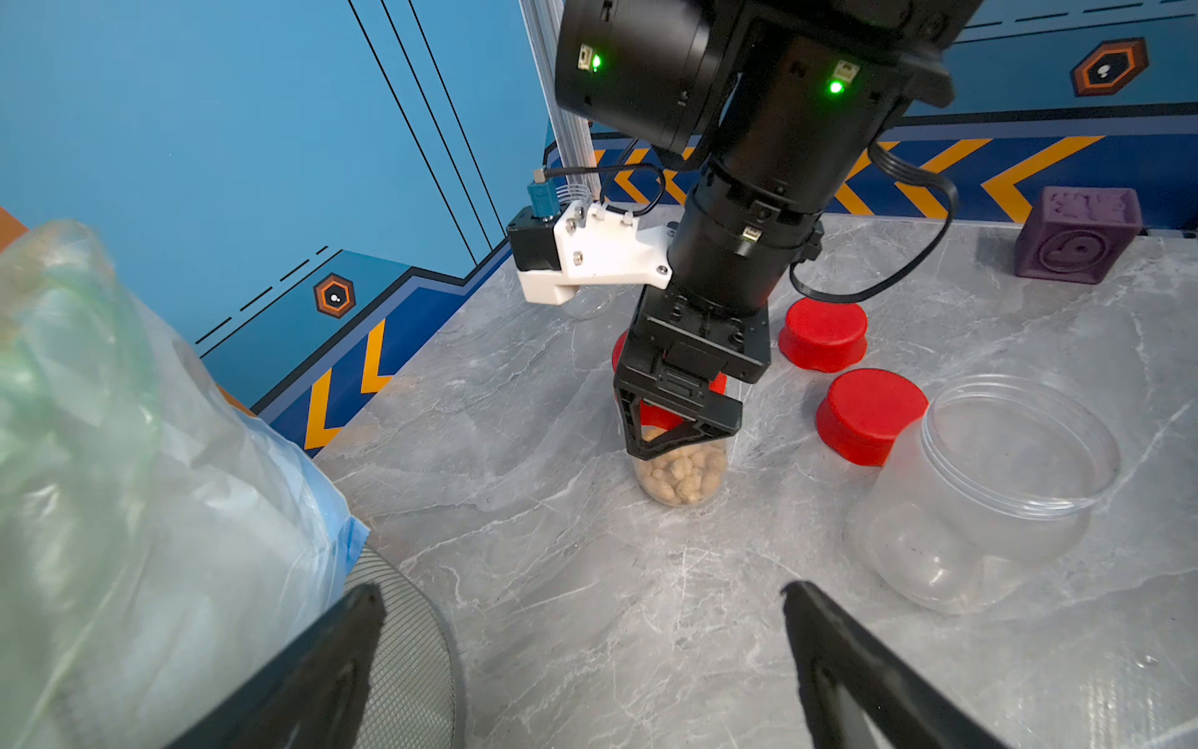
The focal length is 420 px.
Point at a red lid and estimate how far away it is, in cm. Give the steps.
Position in the image: (875, 401)
Opposite edges: (836, 450), (897, 374)
Apparent size = sqrt((897 - 836)^2 + (450 - 374)^2) = 97 px
True size ≈ 7.3 cm
Distance from the camera = focal length * true size / apparent size = 420 * 7.3 / 97 = 31.6 cm
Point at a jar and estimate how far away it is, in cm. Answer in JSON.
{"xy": [996, 474], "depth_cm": 18.0}
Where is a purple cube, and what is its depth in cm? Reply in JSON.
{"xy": [1083, 225], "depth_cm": 34.6}
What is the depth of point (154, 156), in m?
0.336
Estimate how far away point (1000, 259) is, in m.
0.409
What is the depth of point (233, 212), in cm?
38.4
